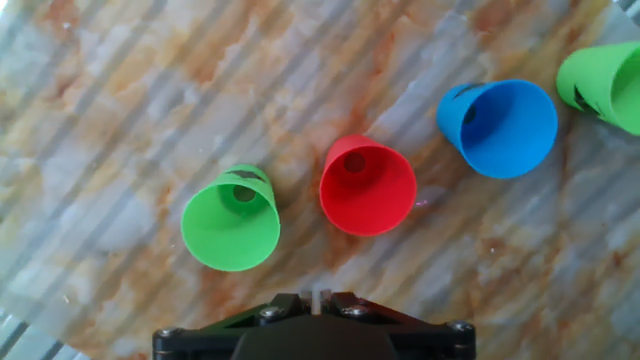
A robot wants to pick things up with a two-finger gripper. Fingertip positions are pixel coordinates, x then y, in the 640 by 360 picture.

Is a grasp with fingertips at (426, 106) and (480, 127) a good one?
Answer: Yes

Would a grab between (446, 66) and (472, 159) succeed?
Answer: No

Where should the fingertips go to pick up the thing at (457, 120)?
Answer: [[436, 105], [469, 119]]

